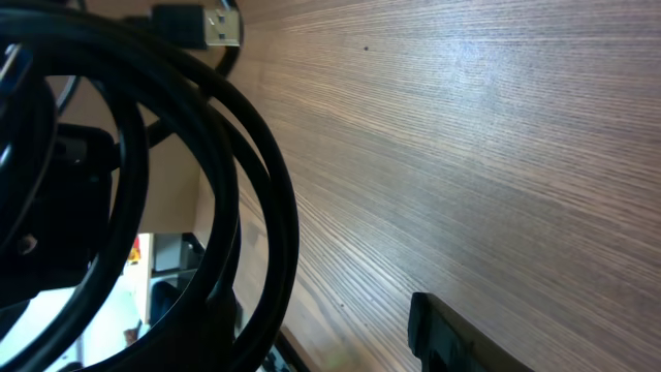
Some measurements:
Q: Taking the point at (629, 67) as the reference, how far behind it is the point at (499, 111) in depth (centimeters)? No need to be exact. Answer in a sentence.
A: The distance from the camera to the point at (499, 111) exceeds that to the point at (629, 67) by 6 centimeters.
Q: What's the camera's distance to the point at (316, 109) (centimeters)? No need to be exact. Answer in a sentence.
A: From the lens, the point at (316, 109) is about 45 centimeters away.
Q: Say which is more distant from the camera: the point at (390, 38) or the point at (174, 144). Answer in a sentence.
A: Given the point at (390, 38) and the point at (174, 144), the farther one from the lens is the point at (174, 144).
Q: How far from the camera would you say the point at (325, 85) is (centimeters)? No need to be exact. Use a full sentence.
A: The distance between the camera and the point at (325, 85) comes out to 44 centimeters.
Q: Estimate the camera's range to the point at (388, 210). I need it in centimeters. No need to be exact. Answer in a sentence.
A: From the viewpoint of this photo, the point at (388, 210) is 36 centimeters away.
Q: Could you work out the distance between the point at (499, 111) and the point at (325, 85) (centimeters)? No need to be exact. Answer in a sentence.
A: In the real scene, the point at (499, 111) and the point at (325, 85) are separated by 23 centimeters, point to point.
